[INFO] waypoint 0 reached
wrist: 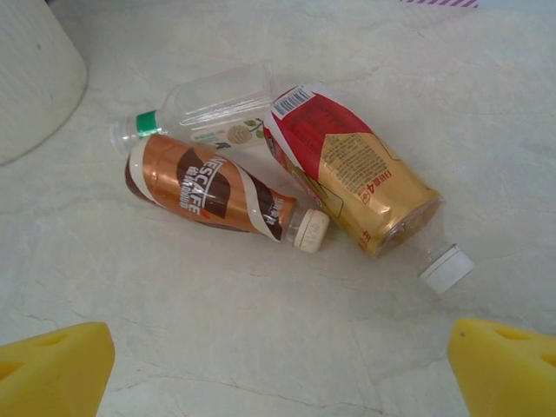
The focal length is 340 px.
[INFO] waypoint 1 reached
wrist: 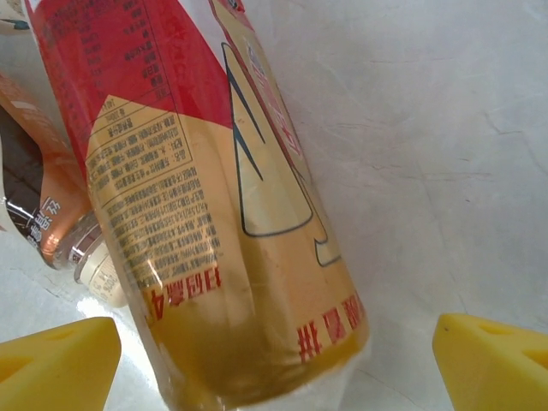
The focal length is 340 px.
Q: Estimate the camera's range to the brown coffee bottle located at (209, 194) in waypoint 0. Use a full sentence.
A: The photo places the brown coffee bottle located at (209, 194) in waypoint 0 at a depth of 251 millimeters.
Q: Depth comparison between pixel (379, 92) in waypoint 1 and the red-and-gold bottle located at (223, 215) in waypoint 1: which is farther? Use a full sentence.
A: Seen from the camera, of pixel (379, 92) in waypoint 1 and the red-and-gold bottle located at (223, 215) in waypoint 1 the further one is pixel (379, 92) in waypoint 1.
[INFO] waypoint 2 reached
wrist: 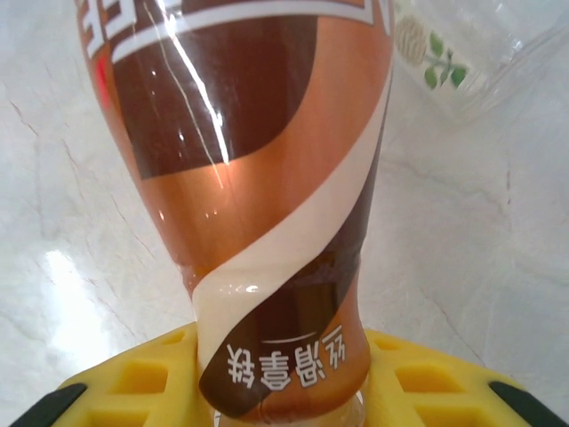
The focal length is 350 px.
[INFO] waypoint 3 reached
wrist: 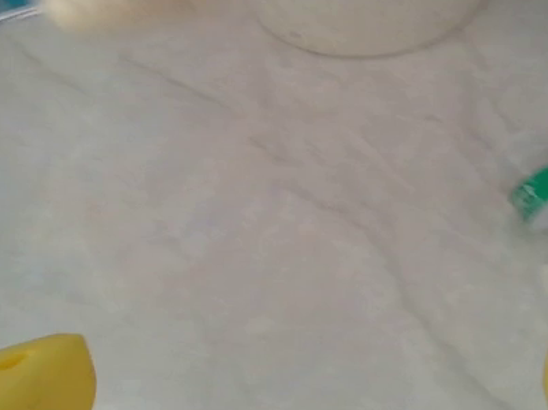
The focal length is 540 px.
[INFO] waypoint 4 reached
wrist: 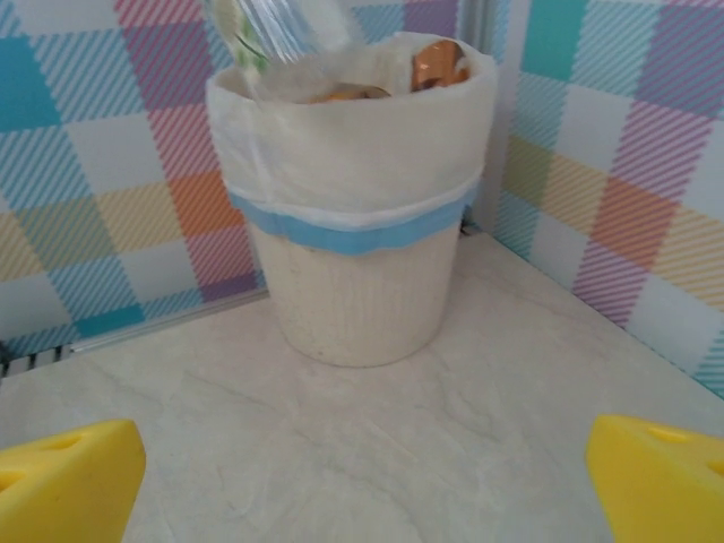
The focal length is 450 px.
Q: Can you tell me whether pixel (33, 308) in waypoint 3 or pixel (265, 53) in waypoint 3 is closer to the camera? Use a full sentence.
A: Comparing pixel (33, 308) in waypoint 3 with pixel (265, 53) in waypoint 3, the nearer to the camera is pixel (33, 308) in waypoint 3.
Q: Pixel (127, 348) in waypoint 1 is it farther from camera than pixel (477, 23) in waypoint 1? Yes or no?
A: yes
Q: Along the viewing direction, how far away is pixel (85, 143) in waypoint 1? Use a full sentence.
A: Pixel (85, 143) in waypoint 1 appears at a camera distance of 86 millimeters.
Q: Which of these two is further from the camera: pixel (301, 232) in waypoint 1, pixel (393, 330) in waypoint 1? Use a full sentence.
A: Of pixel (301, 232) in waypoint 1 and pixel (393, 330) in waypoint 1, the more distant from the viewpoint is pixel (393, 330) in waypoint 1.
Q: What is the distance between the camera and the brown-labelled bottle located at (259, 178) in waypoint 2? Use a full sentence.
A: The photo places the brown-labelled bottle located at (259, 178) in waypoint 2 at a depth of 56 millimeters.
